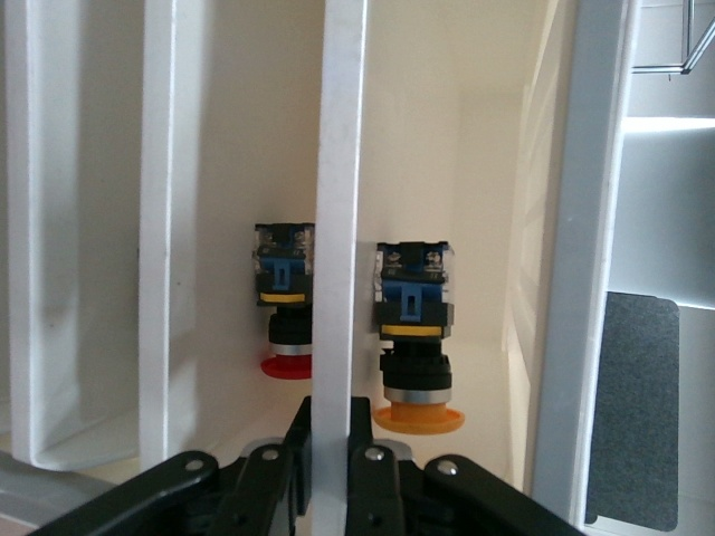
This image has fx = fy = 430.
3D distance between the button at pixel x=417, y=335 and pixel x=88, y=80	0.178 metres
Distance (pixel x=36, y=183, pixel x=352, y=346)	0.143 metres
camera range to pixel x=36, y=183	0.168 metres
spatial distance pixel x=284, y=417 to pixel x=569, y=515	0.172 metres
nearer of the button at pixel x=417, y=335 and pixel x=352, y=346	pixel x=352, y=346
